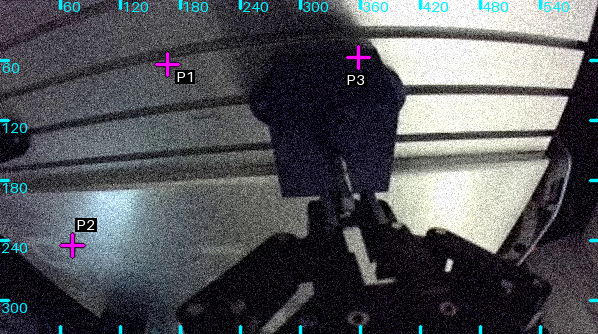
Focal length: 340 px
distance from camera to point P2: 0.434 metres
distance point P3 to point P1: 0.141 metres
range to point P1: 0.240 metres
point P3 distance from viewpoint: 0.218 metres
